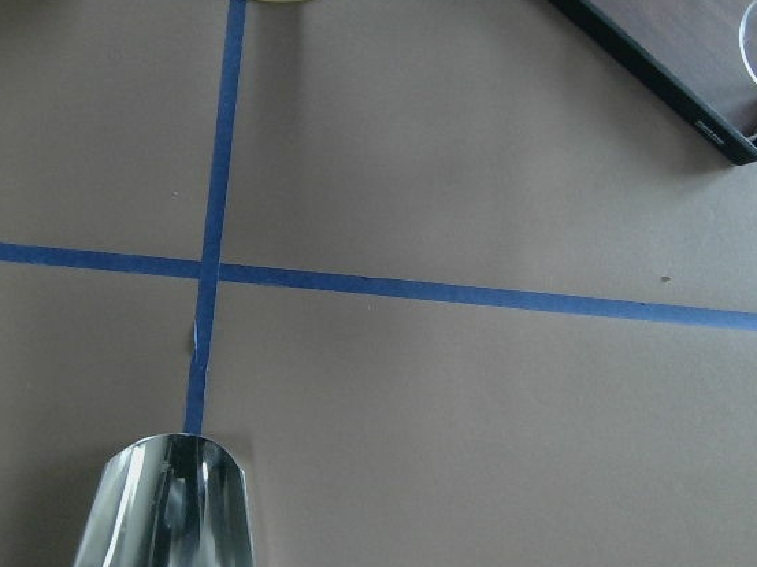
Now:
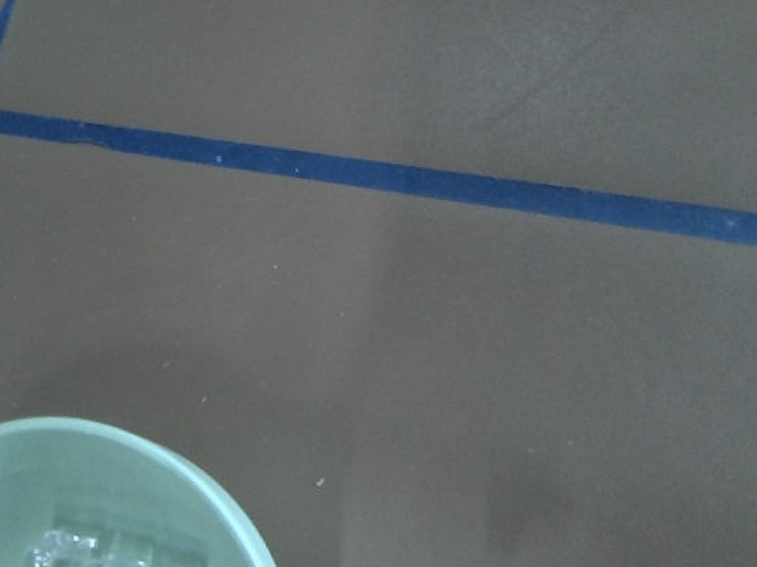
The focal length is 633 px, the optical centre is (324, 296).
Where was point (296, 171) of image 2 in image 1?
out of view
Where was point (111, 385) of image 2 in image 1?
out of view
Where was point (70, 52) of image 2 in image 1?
out of view
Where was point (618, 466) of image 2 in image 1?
out of view
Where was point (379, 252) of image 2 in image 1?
out of view
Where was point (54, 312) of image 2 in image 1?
out of view
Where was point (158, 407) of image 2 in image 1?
out of view
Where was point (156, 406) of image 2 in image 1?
out of view
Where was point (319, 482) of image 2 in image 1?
out of view
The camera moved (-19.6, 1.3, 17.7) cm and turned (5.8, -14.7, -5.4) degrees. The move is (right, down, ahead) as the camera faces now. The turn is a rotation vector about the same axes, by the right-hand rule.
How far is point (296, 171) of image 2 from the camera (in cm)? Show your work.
Match in image 1: out of view, so can't triangulate
Depth by eye ≈ 23.5 cm
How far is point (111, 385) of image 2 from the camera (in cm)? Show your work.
Match in image 1: out of view, so can't triangulate
Depth by eye ≈ 23.3 cm
